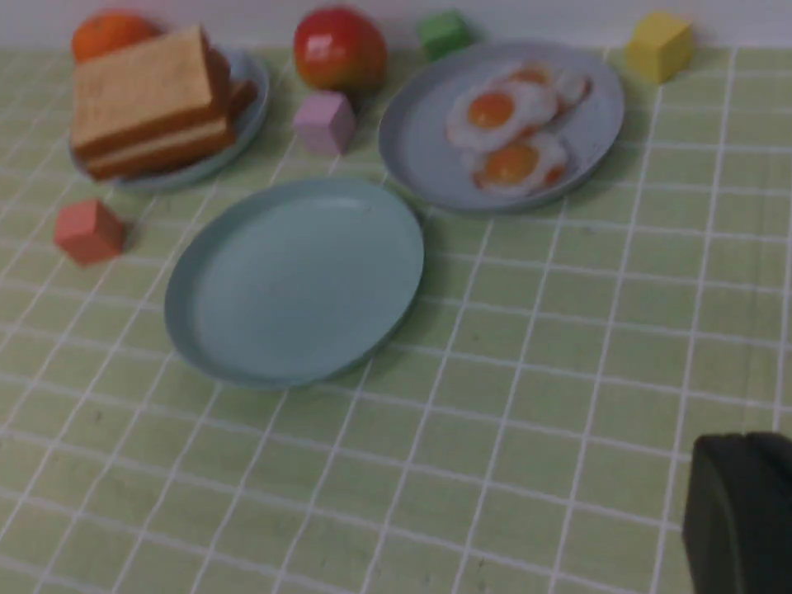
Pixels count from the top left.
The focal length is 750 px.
1. Along the viewing direction, how far away is the toast at pixel [152, 89]? Give it in cm. Digits only.
60.6
2. is the plate at pixel [294, 277] over 30 cm wide
True or false?
false
3. Estimate depth: the plate at pixel [294, 277]. Give it in cm. Digits only.
53.3
